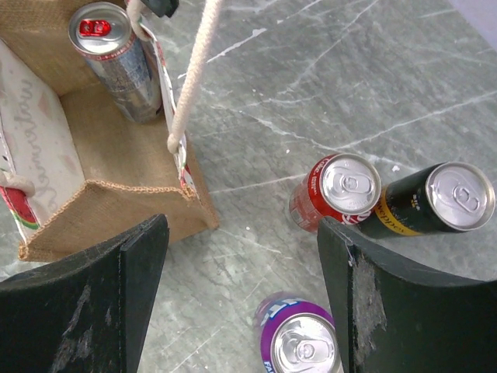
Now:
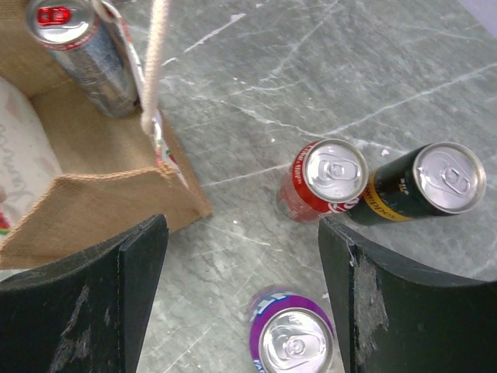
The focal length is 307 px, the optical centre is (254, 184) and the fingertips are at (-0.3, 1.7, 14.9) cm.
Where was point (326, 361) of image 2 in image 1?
[334, 366]
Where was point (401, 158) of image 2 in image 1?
[413, 175]
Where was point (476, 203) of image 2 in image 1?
[485, 222]
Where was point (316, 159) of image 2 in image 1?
[331, 172]
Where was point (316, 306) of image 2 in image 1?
[325, 312]
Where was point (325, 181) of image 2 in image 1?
[340, 193]
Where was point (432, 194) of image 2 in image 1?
[443, 211]
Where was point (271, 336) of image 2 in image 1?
[281, 339]
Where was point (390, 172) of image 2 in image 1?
[402, 187]
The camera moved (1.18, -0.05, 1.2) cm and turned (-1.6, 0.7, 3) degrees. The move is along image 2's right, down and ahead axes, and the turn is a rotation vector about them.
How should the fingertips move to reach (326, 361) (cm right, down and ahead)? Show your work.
Same point in image 1: (334, 366)
Lens distortion: small
Without the rotation = (334, 366) rotated by (1.6, -0.7, -3) degrees = (338, 350)
Shift in x = 338 − 326 = 12 px
Pixels from centre = 338 − 254 = 84 px
Depth = (focal length × move right − pixels from centre × move ahead) ÷ shift = (307 × 1.18 − 84 × 1.2) ÷ 12 = (362.26 − 100.8) ÷ 12 = 261.46 ÷ 12 = 21.8 cm
Right of the camera ≈ 5.2 cm
Down from the camera ≈ 12.8 cm
Offset = (right, down, depth) − fingertips = (5.2, 12.8, 21.8) − (-0.3, 1.7, 14.9) = (5.5, 11.1, 6.9) cm
Between the fingers? no
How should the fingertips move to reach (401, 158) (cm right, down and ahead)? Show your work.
Same point in image 1: (413, 175)
Lens distortion: small
Without the rotation = (413, 175) rotated by (1.6, -0.7, -3) degrees = (408, 158)
Shift in x = 408 − 401 = 7 px, too small to triangulate
Depth ≈ 24.5 cm
Right of the camera ≈ 11.9 cm
Down from the camera ≈ -2.0 cm
Offset = (right, down, depth) − fingertips = (11.9, -2.0, 24.5) − (-0.3, 1.7, 14.9) = (12.2, -3.7, 9.6) cm
Between the fingers? no
